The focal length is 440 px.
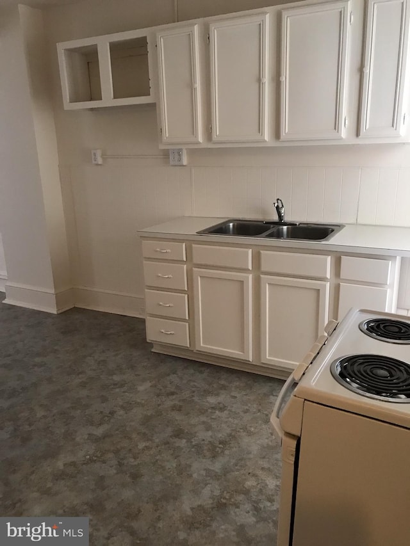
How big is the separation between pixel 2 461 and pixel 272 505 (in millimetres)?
1299

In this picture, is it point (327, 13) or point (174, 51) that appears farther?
point (174, 51)

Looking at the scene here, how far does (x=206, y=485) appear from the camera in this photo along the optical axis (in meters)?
1.95

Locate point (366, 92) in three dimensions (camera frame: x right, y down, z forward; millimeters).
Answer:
(872, -977, 2396)

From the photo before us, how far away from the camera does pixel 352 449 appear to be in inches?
38.4

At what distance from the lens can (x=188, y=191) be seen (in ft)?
11.4

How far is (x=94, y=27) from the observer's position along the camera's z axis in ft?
11.5

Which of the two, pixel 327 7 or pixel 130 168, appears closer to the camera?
pixel 327 7

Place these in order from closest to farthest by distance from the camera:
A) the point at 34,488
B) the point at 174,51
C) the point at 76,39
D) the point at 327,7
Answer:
the point at 34,488
the point at 327,7
the point at 174,51
the point at 76,39

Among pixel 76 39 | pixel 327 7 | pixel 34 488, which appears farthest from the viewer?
pixel 76 39

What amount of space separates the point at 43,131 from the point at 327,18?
8.34ft

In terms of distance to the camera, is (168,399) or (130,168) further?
(130,168)

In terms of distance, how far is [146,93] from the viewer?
340 cm

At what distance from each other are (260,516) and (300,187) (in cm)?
203

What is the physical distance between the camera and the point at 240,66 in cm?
268

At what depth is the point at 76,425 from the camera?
7.92ft

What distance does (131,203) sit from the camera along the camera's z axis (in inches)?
149

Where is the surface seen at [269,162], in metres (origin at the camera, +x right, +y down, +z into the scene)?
(0.45, -0.77, 3.08)

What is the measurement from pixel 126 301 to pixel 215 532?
2558 mm

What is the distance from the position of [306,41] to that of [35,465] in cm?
262

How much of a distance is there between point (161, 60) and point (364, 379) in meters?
2.58

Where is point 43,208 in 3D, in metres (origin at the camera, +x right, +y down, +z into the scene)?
(-1.43, -0.58, 3.94)

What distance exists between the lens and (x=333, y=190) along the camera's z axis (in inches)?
114
